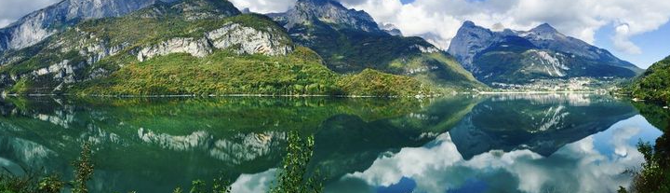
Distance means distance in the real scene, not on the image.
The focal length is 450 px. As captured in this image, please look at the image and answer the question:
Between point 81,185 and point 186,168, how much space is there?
34.6m

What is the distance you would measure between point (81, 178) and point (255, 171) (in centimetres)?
3398

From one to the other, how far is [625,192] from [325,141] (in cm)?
4904

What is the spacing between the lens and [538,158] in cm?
5999

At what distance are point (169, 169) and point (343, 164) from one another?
20329mm

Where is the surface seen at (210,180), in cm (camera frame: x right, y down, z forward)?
(-1277, 859, 4507)

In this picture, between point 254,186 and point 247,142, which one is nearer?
point 254,186

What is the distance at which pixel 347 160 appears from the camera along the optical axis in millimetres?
56783

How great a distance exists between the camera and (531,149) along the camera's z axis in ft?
224

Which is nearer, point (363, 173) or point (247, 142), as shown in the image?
point (363, 173)

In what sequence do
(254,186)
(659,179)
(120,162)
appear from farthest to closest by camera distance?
(120,162)
(254,186)
(659,179)

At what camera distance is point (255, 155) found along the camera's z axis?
62.3 m

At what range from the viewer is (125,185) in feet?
137

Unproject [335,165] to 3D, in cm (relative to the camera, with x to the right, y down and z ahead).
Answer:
(-2, 834, 5427)

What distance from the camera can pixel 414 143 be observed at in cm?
7707

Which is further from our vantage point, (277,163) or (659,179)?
(277,163)

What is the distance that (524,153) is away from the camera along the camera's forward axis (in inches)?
2545

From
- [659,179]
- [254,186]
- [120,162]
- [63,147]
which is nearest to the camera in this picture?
[659,179]

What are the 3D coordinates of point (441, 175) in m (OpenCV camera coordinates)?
(11.29, 8.46, 48.73)

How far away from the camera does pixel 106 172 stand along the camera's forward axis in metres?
47.3

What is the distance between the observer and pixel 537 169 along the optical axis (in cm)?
5090

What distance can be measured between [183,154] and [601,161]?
5293cm

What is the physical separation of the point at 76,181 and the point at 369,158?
45114 mm
